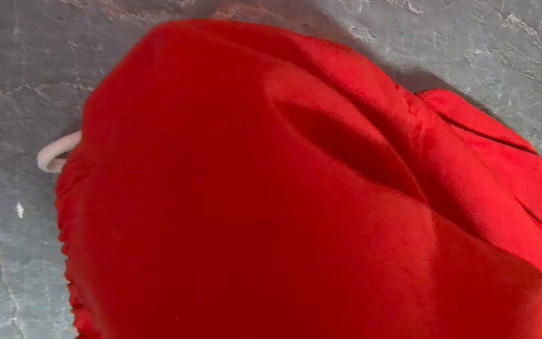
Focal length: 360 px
- real distance the point at (385, 82) to the point at (495, 141): 0.106 m
- the point at (495, 141) depth beyond the point at (385, 82): 0.049 m
- range the point at (4, 134) to the point at (513, 30): 0.327 m
- farther from lens, the point at (16, 166) or the point at (413, 131): the point at (413, 131)
- closer one (the point at (4, 134), the point at (513, 30)): the point at (4, 134)
